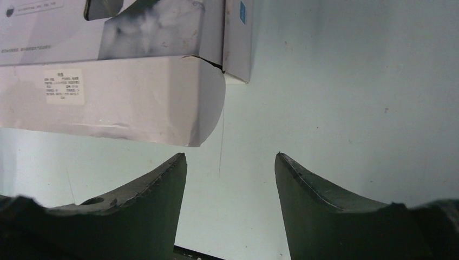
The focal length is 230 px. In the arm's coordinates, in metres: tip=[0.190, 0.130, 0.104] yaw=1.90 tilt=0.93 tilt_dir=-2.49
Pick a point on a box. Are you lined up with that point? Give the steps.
Box: at (117, 66)
Spot straight below the gripper: (267, 145)
Gap right in the picture ≈ -0.086 m
Gap up in the picture ≈ 0.065 m
Picture right, in the arm's axes = (cos(yaw), sin(yaw)) = (cos(1.90), sin(1.90)) = (-0.323, 0.946)
Picture up, in the arm's axes = (-sin(yaw), cos(yaw)) = (-0.946, -0.323)
Move = gap right × picture right + gap up × picture up = -0.086 × (-0.323, 0.946) + 0.065 × (-0.946, -0.323) = (-0.034, -0.102) m
Goal = tip + move = (0.190, 0.130) + (-0.034, -0.102) = (0.156, 0.028) m
Length of the move = √((-0.034)² + (-0.102)²) = 0.108 m
Lined up (within 0.02 m)? 0.108 ≥ 0.02, so no
